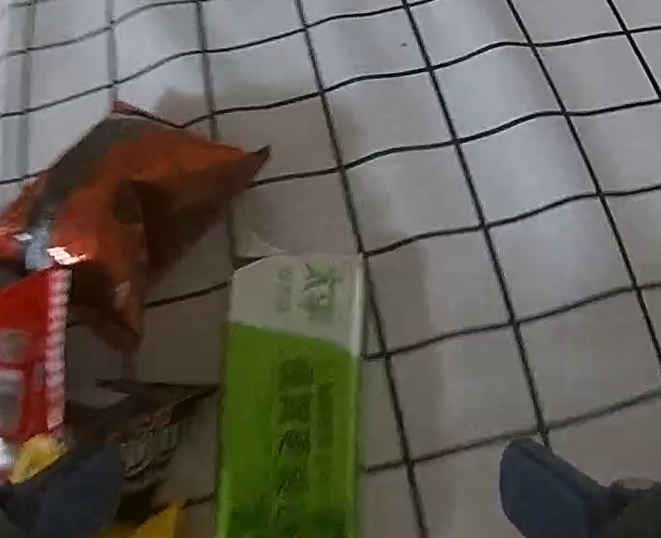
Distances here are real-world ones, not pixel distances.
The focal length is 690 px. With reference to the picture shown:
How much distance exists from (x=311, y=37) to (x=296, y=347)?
0.485 feet

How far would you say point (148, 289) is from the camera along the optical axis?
0.256m

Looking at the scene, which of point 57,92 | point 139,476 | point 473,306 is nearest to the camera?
point 139,476

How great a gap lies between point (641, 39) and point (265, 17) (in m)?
0.170

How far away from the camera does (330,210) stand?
0.259 metres

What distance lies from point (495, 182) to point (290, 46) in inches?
4.35

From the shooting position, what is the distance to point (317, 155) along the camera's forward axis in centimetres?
26.9

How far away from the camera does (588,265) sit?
23.2cm

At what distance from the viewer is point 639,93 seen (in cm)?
25.9

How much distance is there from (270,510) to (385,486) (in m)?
0.040

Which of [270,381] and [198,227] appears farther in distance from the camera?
[198,227]

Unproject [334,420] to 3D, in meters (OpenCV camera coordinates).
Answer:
(0.001, 0.047, 0.208)

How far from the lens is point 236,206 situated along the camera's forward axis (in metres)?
0.265

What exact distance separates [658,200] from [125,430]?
20.7 centimetres

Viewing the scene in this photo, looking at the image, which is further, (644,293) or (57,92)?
(57,92)

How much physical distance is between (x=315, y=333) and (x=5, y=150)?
18.3 centimetres

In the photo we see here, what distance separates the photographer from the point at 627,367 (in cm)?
21.7

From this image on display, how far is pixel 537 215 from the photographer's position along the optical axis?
24.4 cm

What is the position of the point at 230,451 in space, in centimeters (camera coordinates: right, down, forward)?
(-3.1, 5.7, 20.8)

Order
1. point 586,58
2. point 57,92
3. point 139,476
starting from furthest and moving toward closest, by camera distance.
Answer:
1. point 57,92
2. point 586,58
3. point 139,476

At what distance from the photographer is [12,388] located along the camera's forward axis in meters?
0.197

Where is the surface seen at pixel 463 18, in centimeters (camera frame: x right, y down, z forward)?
(5.8, -10.9, 28.3)
